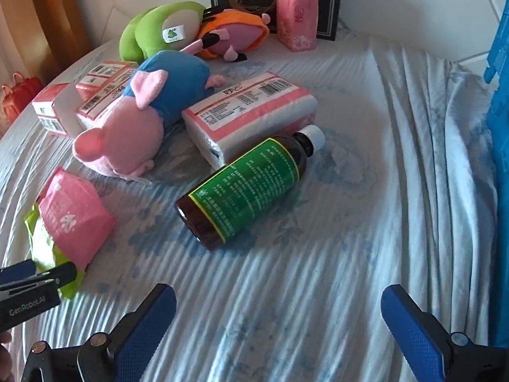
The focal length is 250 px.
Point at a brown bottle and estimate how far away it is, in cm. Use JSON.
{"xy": [244, 188], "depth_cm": 17.8}
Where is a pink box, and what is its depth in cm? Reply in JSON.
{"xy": [298, 7], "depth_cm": 30.4}
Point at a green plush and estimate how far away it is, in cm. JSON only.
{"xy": [170, 26], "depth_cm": 26.7}
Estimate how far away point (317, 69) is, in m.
0.346
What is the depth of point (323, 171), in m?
0.240
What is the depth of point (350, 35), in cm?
44.1
